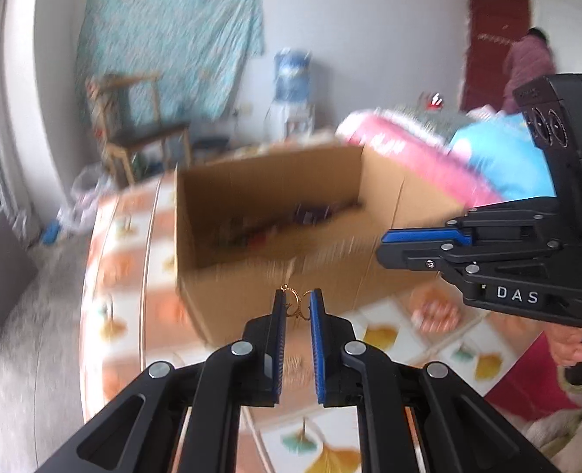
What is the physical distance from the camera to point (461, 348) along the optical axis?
23.4cm

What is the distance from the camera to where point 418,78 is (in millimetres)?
2086

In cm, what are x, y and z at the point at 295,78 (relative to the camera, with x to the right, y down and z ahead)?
(2.4, -106.6, 157.1)

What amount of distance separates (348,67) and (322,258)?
2209 millimetres

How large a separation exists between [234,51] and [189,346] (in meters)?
1.902

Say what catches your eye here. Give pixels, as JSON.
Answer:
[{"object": "person", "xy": [527, 66]}, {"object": "thin gold earring", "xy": [295, 305]}]

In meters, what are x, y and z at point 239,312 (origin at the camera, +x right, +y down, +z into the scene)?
(-0.043, 0.064, 0.215)

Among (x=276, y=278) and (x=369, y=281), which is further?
(x=369, y=281)

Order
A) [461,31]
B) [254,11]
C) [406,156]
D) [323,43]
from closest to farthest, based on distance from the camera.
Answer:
[406,156]
[254,11]
[323,43]
[461,31]

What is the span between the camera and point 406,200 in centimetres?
34.9

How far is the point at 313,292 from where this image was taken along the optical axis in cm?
11.8

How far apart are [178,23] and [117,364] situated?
1934 millimetres

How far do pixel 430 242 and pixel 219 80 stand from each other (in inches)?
75.51

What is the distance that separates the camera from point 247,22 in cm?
139.2

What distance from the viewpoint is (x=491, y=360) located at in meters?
0.213

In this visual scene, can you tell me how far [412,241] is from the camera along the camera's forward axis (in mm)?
152

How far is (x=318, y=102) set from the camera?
6.437 feet

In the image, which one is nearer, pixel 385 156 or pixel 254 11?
pixel 385 156
